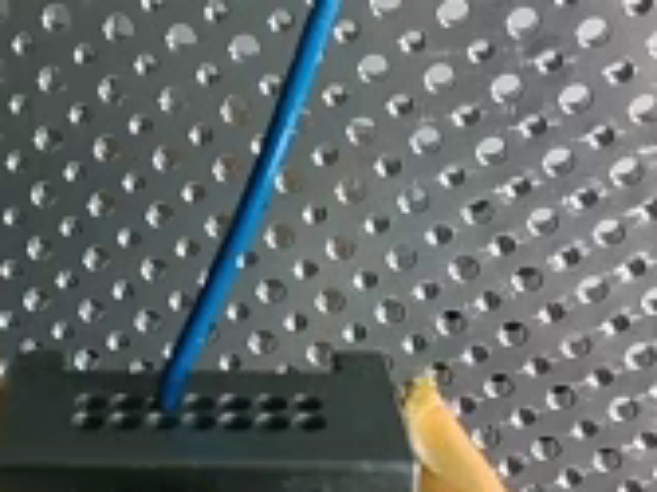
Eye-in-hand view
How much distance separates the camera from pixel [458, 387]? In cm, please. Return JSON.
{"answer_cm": 40.8}
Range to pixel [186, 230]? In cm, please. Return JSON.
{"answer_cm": 39.0}
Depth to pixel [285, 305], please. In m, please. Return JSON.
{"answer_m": 0.399}
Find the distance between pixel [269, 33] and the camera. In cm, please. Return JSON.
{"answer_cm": 36.3}
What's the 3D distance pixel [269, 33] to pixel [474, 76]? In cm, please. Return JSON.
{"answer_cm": 6.3}
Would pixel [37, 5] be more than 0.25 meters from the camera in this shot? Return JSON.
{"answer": true}
